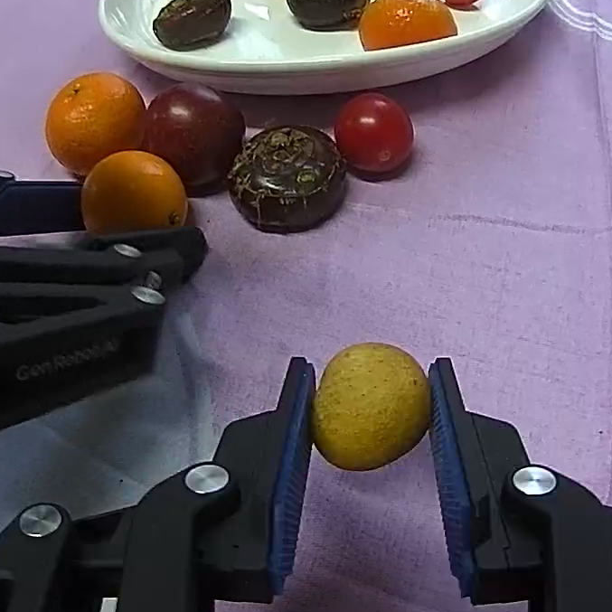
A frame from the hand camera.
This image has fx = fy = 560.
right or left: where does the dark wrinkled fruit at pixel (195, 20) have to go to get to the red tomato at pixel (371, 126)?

Right

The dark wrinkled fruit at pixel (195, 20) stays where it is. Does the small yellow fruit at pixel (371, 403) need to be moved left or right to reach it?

Left

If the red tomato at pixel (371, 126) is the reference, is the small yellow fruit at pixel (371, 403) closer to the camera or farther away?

Closer

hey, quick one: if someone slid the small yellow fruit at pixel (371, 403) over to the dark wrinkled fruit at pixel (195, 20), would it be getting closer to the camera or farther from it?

Farther

